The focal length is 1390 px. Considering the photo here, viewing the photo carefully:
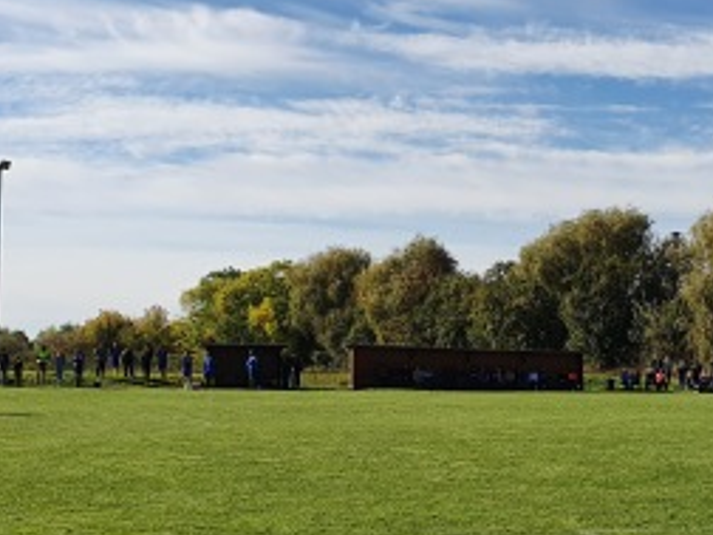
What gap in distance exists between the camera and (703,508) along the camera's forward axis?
13779 mm

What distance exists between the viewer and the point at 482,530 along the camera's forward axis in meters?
12.1

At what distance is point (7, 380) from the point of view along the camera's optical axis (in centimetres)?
5638

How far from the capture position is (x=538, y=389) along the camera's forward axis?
2406 inches

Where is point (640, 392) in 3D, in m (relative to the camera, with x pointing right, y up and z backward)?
(12.17, -5.34, -58.78)

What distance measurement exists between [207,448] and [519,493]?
766 centimetres

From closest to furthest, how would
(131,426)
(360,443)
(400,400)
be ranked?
(360,443) < (131,426) < (400,400)

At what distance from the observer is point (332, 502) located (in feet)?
46.4

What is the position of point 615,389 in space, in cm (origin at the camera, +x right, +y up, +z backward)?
(1191, -561, -6327)

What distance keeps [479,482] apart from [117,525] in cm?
509

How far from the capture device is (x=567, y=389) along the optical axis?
202 feet

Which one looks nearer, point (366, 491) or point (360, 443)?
point (366, 491)

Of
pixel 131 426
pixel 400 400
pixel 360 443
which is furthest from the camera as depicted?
pixel 400 400

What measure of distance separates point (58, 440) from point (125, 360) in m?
35.8

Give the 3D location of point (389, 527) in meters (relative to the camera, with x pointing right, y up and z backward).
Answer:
(0.29, -2.29, -12.26)

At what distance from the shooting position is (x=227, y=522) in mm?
12661

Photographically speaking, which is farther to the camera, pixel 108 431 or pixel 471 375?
pixel 471 375

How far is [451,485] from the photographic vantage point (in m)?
15.8

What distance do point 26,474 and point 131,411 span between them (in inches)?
640

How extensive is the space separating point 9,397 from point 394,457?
24479mm

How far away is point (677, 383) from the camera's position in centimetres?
6929

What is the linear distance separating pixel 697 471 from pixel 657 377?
153ft

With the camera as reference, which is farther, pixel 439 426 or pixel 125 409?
pixel 125 409
